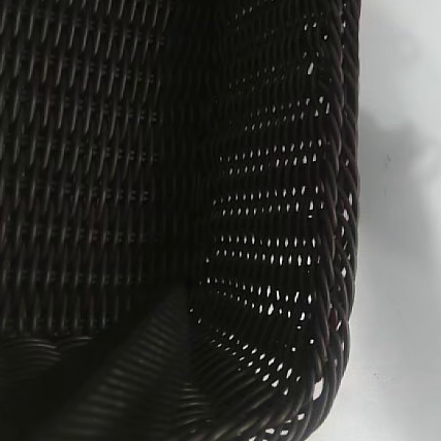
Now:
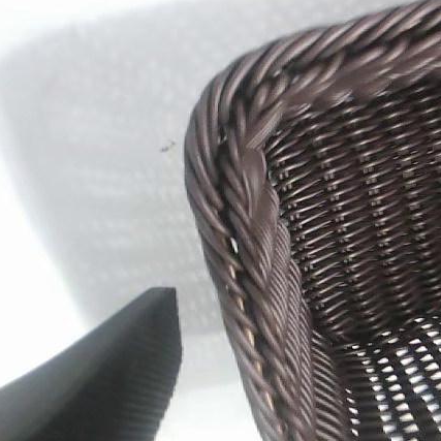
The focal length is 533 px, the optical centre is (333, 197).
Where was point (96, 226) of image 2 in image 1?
out of view
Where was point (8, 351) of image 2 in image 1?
out of view
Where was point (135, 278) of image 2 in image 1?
out of view
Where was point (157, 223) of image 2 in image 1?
out of view
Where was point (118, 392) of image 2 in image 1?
on the gripper
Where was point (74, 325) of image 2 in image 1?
out of view
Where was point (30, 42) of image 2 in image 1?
out of view
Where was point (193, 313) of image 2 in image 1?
out of view
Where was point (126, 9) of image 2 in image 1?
out of view
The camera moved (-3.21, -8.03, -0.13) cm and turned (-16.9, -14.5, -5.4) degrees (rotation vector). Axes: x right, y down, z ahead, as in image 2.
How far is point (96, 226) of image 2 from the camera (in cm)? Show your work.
Match in image 1: out of view, so can't triangulate
Depth ≈ 25.9 cm
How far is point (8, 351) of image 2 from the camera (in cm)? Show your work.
Match in image 1: out of view, so can't triangulate
Depth ≈ 25.4 cm
